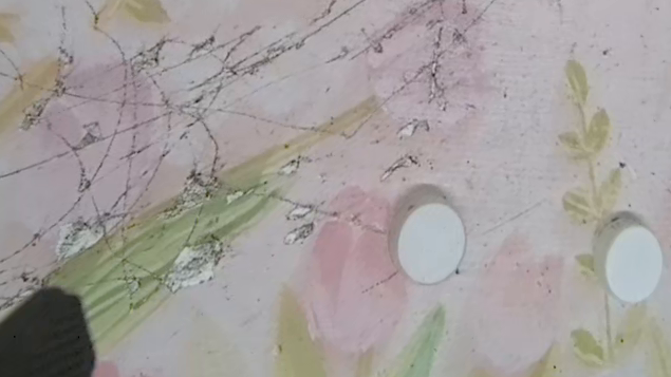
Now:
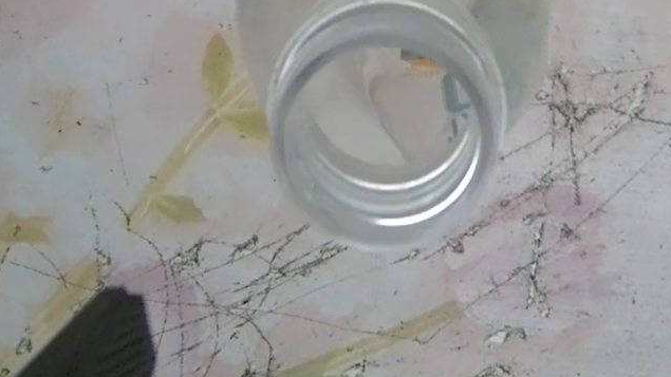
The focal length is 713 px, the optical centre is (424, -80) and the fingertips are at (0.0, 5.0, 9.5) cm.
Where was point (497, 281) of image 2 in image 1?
[407, 78]
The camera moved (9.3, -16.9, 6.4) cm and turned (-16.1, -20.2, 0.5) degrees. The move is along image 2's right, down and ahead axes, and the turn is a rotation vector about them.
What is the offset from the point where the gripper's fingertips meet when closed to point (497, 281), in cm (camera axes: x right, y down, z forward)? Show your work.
In image 1: (407, 78)
Lens distortion: small
Corrected for the turn = (407, 78) rotated by (16.1, 20.2, -0.5) degrees = (667, -125)
Shift in y = -125 − 281 = -406 px
Pixels from centre = -125 − (-80) = -45 px
Depth = (focal length × move down − pixels from centre × move ahead) / shift = (713 × (-16.9) − (-45) × 6.4) / (-406) = (-12049.7 − (-288)) / (-406) = -11761.7 / (-406) = 29.0 cm
Right of the camera ≈ 2.9 cm
Down from the camera ≈ 13.8 cm
Offset = (right, down, depth) − fingertips = (2.9, 13.8, 29.0) − (0.0, 5.0, 9.5) = (2.9, 8.8, 19.5) cm
If I closed now, would that point be between the fingertips? no
